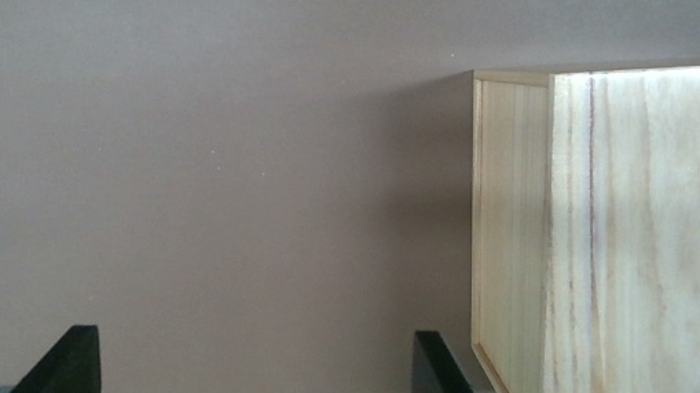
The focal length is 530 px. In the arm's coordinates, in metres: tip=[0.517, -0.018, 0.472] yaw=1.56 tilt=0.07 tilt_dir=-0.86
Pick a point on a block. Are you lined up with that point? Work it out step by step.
Block: pixel (598, 164)
Where the gripper would land: (303, 156)
Gap right in the image ≈ 0.239 m
Gap up in the image ≈ 0.019 m
Image right, in the arm's axes = (cos(yaw), sin(yaw)) = (cos(1.56), sin(1.56)) = (0.011, 1.000)
Image up, in the arm's axes = (-sin(yaw), cos(yaw)) = (-1.000, 0.011)
Move = gap right * image right + gap up * image up = 0.239 * (0.011, 1.000) + 0.019 * (-1.000, 0.011) = (-0.016, 0.239) m
Goal = tip + move = (0.517, -0.018) + (-0.016, 0.239) = (0.501, 0.221) m
Distance to move = sqrt((-0.016)^2 + 0.239^2) = 0.240 m
Lined up (within 0.02 m)? 0.240 >= 0.02, so no
